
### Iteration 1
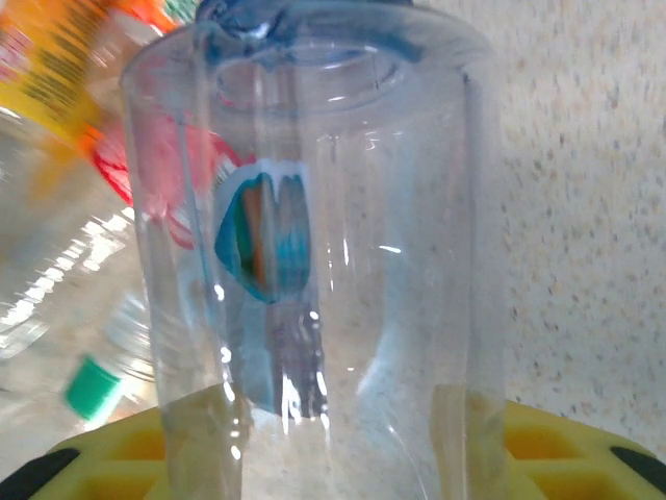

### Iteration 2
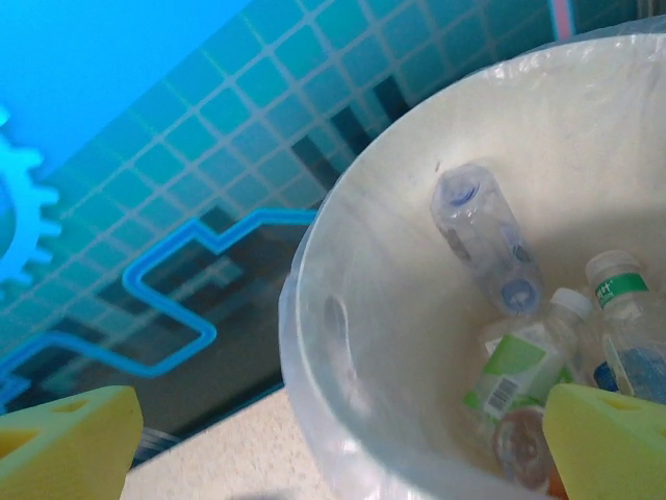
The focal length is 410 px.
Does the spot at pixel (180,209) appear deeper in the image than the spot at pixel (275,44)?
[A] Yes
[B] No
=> A
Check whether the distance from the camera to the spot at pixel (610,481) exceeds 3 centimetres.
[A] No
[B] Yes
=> B
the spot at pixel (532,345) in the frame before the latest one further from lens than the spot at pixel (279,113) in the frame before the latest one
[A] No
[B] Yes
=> A
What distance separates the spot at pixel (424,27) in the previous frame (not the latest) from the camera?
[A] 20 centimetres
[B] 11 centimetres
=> A
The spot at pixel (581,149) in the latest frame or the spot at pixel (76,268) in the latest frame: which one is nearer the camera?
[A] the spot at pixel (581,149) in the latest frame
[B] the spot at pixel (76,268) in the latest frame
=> A
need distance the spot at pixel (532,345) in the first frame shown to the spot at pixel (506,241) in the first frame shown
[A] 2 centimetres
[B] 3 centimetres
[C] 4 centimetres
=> C
